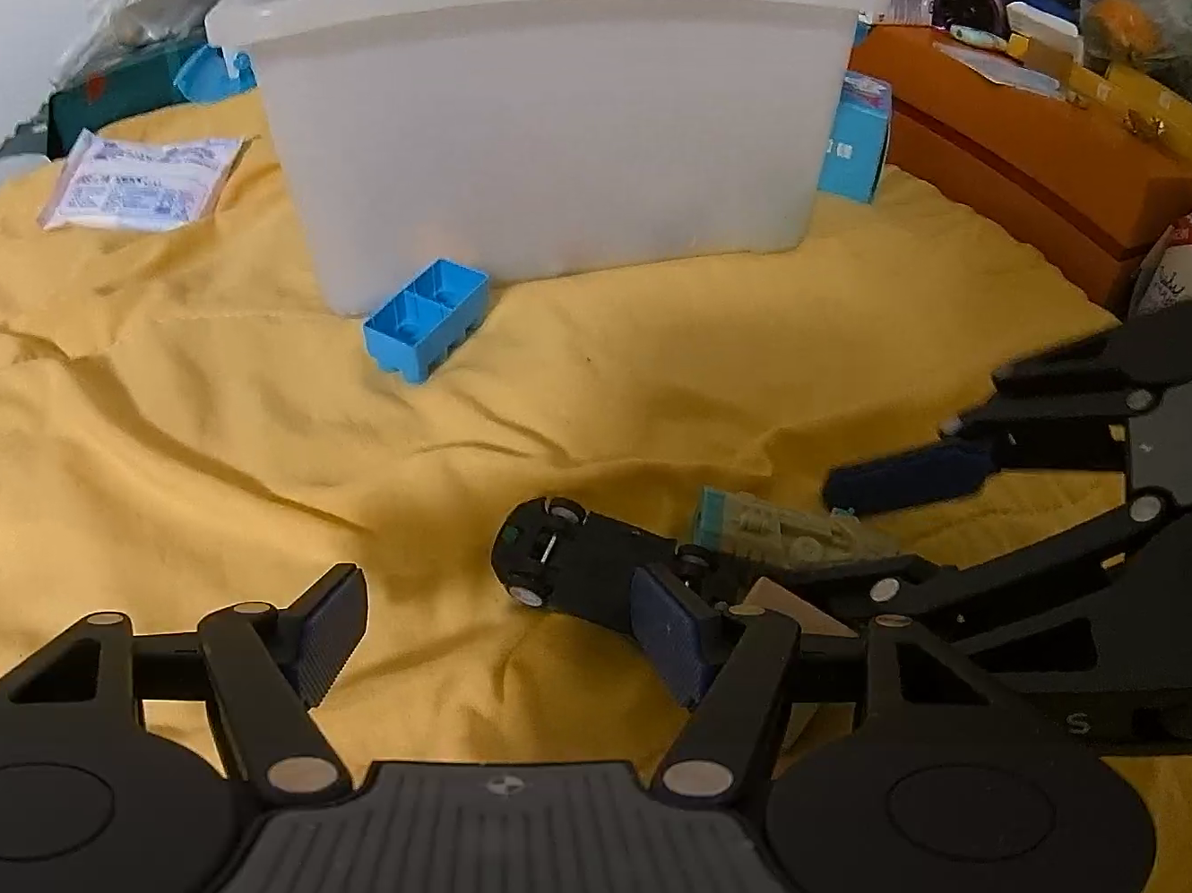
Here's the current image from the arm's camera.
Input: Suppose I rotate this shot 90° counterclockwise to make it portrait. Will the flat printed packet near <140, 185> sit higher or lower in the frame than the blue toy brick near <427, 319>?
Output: lower
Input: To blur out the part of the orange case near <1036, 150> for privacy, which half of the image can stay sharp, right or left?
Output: left
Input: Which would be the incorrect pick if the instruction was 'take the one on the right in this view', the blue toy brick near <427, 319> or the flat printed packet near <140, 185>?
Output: the flat printed packet
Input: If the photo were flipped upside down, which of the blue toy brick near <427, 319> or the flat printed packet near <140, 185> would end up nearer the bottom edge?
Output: the flat printed packet
